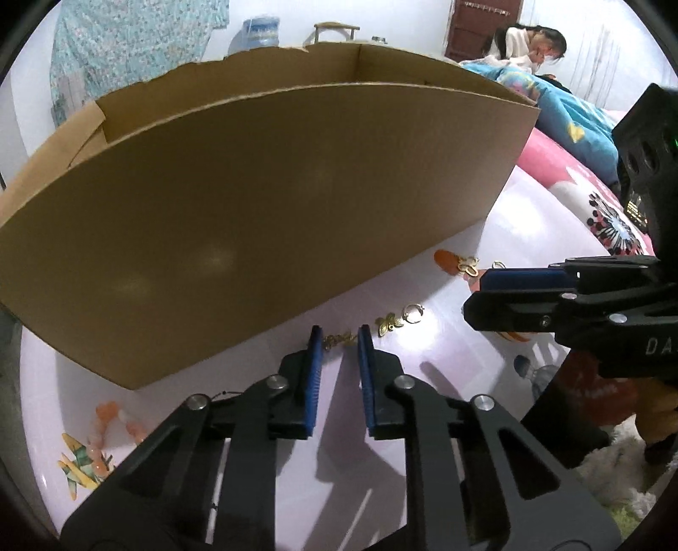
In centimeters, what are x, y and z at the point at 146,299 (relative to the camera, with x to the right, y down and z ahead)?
(-6.2, 1.0, 6.5)

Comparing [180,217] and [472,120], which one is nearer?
[180,217]

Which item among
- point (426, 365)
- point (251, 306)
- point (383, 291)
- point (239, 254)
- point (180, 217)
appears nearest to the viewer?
point (180, 217)

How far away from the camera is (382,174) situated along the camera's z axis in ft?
0.28

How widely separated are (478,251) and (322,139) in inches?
6.39

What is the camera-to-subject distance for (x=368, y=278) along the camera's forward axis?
0.15 meters

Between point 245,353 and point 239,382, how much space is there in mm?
16

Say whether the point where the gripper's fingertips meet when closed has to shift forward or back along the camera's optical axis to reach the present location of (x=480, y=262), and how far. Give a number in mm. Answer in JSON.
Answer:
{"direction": "forward", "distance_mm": 42}

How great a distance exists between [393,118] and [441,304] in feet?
0.38

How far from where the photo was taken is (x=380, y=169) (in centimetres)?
8.3

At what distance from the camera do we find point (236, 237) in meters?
0.07

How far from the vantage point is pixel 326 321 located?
0.14 m

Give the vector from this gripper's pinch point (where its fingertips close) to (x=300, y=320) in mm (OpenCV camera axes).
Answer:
(-21, -8, 5)

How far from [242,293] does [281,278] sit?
0.65 inches

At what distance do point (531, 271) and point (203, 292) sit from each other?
15.3cm

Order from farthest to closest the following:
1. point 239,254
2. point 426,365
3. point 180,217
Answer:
point 426,365, point 239,254, point 180,217

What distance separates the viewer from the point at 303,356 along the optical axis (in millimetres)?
96

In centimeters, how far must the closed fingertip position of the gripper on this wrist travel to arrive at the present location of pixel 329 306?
2.0

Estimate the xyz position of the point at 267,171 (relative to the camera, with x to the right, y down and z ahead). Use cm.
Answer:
(-1.8, -2.5, 6.0)

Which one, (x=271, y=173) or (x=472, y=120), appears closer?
(x=271, y=173)

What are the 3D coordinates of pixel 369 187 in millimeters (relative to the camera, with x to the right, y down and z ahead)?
(10, -29, 87)

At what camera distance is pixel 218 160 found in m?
0.05

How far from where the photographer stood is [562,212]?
7.93 inches

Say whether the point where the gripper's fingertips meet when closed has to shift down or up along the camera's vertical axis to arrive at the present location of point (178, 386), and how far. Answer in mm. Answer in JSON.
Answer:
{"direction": "down", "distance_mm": 25}

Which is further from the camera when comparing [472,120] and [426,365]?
[426,365]

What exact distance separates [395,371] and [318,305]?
67mm

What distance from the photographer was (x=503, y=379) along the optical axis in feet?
0.39
